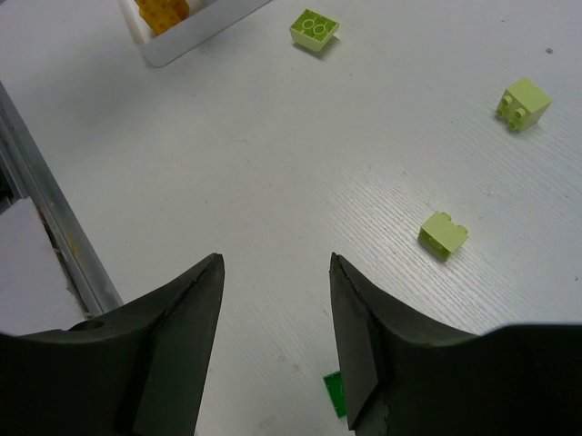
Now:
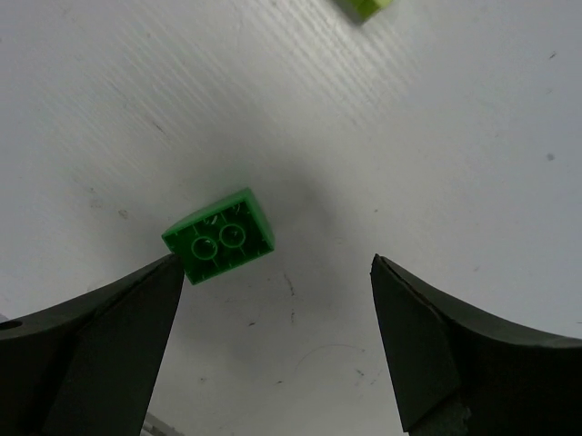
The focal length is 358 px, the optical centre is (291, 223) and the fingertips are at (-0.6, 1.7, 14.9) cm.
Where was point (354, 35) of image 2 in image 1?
[440, 268]
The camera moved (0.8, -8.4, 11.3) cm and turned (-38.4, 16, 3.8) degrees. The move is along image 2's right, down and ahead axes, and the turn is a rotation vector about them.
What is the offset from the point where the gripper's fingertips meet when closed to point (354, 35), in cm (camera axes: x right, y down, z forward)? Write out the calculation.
Match in image 1: (440, 268)
Lens distortion: small
Without the rotation = (440, 268) rotated by (38.4, -16, -3.8) degrees = (337, 3)
Parallax in y = 3 - 35 = -32 px
Pixels from centre = 3 - 223 = -220 px
Depth = (focal length · move down - pixels from centre · move ahead) / parallax = (358 · (-8.4) - (-220) · 11.3) / (-32) = (-3007.2 - (-2486)) / (-32) = -521.2 / (-32) = 16.3 cm
Right of the camera = (x - centre x) · depth / focal length = (354 - 291) · 16.3 / 358 = 2.9 cm
Down from the camera = (y - centre y) · depth / focal length = (35 - 223) · 16.3 / 358 = -8.6 cm
From the fingertips = (right, down, depth) - fingertips = (2.9, -8.6, 16.3) - (-0.6, 1.7, 14.9) = (3.5, -10.3, 1.4) cm
Between the fingers? no
